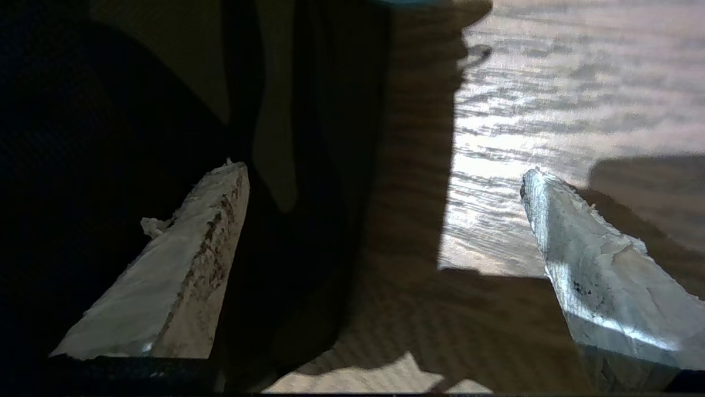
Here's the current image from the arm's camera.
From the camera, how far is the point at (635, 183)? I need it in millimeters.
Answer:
146 mm.
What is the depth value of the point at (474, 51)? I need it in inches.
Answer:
6.8 in.
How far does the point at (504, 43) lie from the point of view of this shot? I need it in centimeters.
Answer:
16.6 cm.
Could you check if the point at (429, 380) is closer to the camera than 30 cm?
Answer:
Yes.
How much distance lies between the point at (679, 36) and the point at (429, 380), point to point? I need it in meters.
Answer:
0.183 m.
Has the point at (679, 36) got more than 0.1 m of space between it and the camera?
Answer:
Yes.
